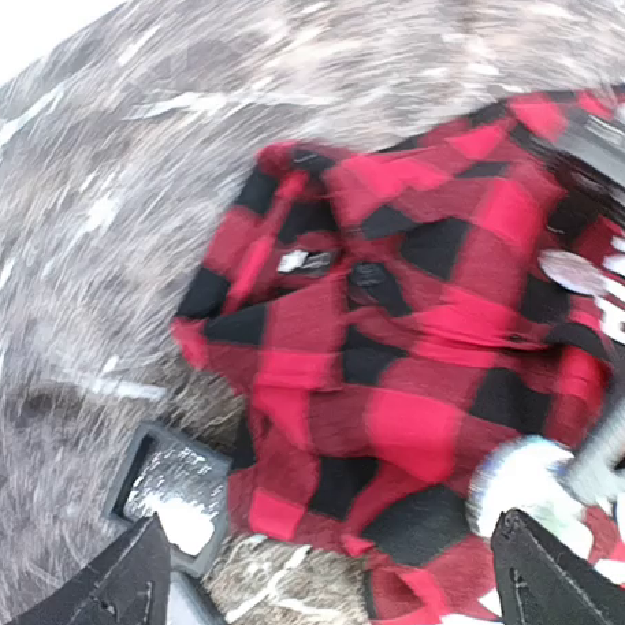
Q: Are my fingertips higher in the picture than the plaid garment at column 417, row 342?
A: no
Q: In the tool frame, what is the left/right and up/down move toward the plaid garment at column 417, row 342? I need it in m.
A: right: 0.051, down: 0.028
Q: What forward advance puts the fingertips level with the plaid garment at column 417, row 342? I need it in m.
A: 0.142
